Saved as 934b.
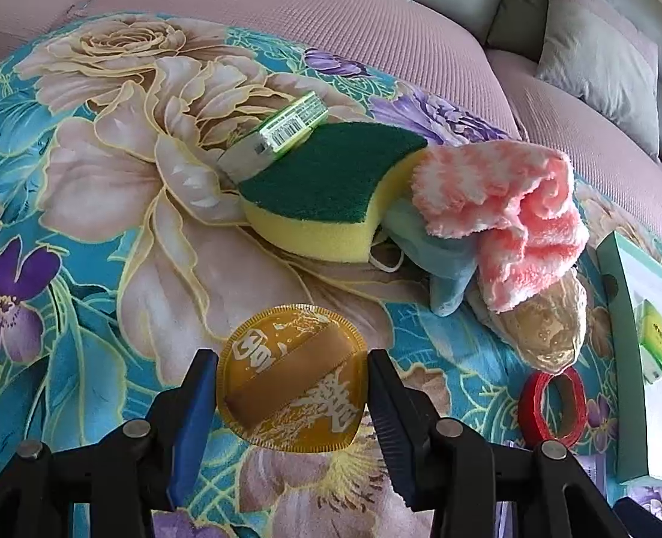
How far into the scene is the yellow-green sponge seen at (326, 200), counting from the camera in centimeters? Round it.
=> about 17 centimetres
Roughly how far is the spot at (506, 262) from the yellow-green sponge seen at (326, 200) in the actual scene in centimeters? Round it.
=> about 9 centimetres
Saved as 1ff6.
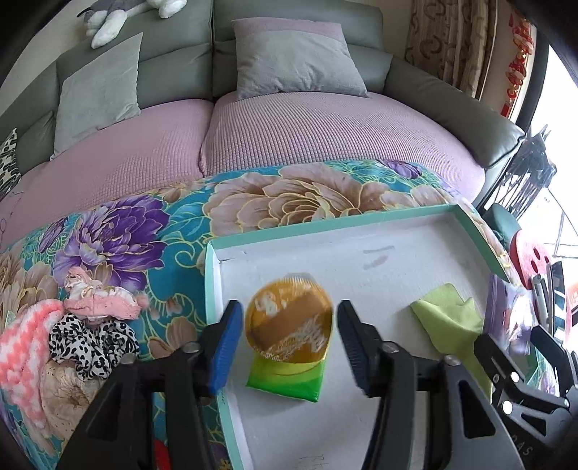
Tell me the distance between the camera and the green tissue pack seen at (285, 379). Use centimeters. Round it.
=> about 12 centimetres
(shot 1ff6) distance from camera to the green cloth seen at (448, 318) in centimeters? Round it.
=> about 14 centimetres
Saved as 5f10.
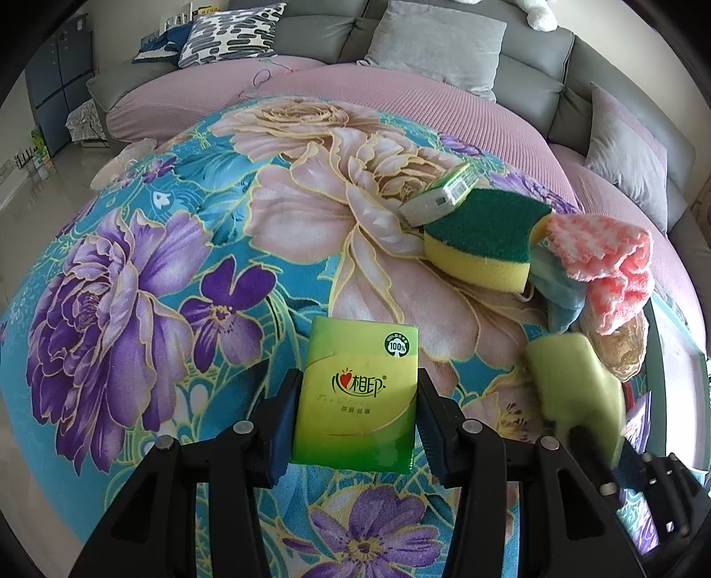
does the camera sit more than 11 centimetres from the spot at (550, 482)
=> nope
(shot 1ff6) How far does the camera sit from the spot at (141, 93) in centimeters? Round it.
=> about 50 centimetres
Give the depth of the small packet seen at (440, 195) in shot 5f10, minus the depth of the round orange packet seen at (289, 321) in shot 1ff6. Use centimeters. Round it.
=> 5 centimetres
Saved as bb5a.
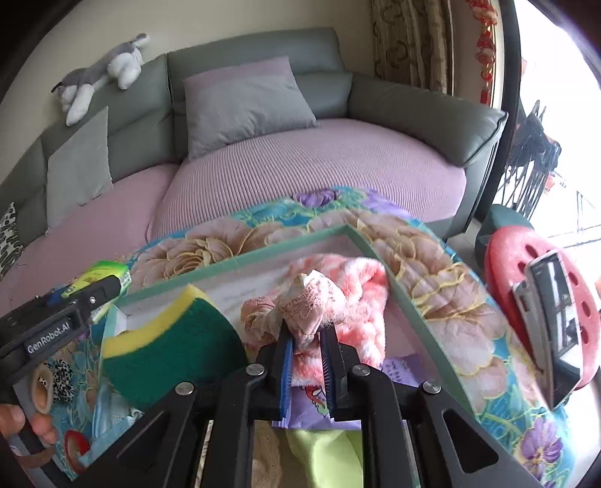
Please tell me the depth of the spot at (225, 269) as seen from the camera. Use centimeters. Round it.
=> about 23 centimetres
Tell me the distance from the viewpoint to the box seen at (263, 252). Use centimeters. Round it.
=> about 23 centimetres
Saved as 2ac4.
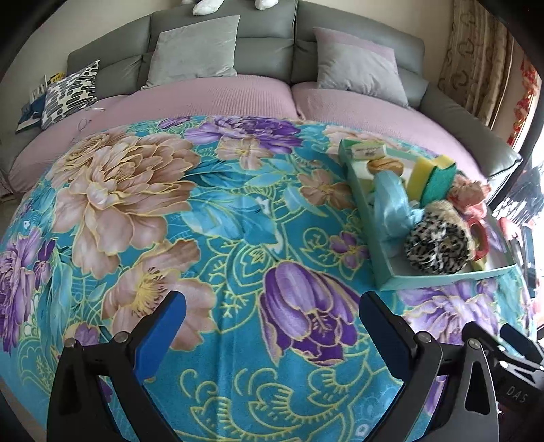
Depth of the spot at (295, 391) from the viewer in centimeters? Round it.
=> about 12 centimetres
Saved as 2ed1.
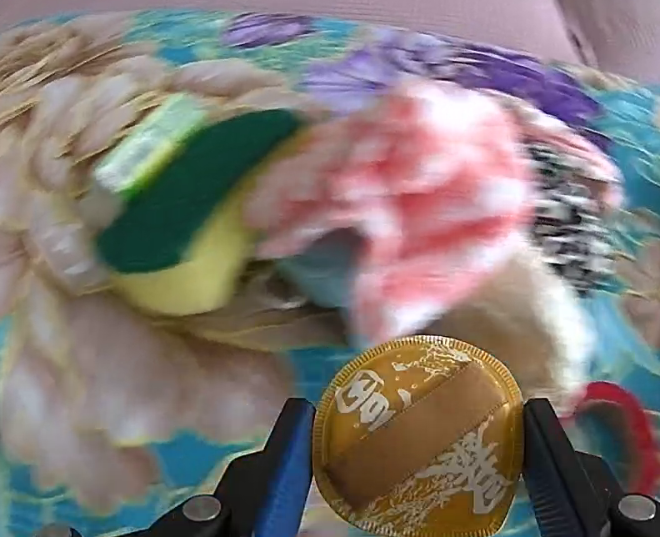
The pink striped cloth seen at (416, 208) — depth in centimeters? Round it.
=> about 14 centimetres
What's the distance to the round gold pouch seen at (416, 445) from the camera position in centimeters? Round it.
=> about 11 centimetres
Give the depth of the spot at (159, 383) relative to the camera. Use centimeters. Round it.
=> about 20 centimetres
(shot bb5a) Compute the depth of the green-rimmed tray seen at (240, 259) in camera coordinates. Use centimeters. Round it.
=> about 23 centimetres
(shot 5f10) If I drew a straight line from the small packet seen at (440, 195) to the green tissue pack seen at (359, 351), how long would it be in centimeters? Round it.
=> about 13 centimetres
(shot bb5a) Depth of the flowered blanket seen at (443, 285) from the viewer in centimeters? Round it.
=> about 20 centimetres
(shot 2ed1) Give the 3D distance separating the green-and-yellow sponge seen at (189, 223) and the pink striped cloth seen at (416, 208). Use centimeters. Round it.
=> about 9 centimetres
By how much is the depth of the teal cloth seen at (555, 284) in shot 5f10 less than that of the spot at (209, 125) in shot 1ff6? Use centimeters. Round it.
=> 33 centimetres
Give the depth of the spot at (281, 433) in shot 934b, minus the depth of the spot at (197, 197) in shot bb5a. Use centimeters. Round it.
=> -30 centimetres
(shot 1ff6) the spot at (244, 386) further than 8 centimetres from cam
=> yep
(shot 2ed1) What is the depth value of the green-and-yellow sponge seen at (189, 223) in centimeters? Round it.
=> about 18 centimetres
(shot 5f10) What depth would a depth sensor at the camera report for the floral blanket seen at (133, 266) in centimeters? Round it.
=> about 16 centimetres
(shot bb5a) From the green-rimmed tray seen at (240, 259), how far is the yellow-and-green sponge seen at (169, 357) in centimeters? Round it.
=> about 13 centimetres
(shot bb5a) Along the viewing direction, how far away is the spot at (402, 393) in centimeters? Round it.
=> about 7 centimetres
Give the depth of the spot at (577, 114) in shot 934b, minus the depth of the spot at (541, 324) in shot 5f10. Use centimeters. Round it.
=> 37 centimetres
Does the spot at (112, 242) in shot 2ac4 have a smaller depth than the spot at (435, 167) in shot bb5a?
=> yep
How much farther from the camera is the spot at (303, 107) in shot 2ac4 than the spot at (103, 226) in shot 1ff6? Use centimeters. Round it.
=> 30 centimetres
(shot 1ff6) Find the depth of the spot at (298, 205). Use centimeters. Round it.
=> about 25 centimetres
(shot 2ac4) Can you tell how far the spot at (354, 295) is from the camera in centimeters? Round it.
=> about 17 centimetres
